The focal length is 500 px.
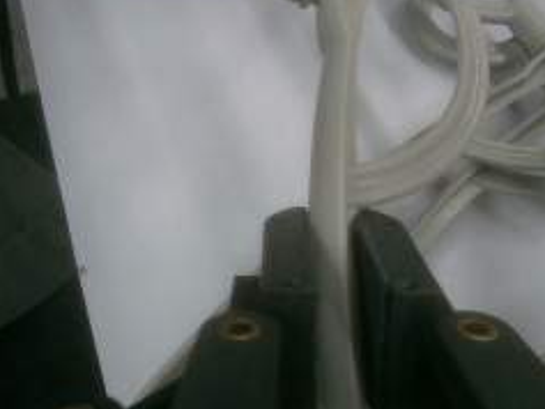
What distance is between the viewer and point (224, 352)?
6.5 cm

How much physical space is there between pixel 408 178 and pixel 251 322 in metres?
0.07

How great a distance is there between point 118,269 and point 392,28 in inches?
6.44

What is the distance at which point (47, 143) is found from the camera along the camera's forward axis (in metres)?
0.23

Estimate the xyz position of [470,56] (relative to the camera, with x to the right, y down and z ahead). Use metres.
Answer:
(0.059, -0.044, 0.148)

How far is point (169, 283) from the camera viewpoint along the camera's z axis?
0.641 ft

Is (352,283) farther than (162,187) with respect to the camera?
No

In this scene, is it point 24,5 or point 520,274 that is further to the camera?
point 24,5

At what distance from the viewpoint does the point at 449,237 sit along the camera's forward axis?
0.19 m

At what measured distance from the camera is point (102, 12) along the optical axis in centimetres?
25.2

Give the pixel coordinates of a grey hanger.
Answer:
(336, 224)

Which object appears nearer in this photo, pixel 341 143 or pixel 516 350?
pixel 516 350

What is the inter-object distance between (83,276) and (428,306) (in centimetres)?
16.0

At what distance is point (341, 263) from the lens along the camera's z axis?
94 millimetres

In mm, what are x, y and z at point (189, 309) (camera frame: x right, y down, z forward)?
(-31, 40, 191)

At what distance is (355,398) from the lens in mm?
80

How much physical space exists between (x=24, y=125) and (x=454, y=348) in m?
0.34

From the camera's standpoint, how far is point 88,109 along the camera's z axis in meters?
0.23
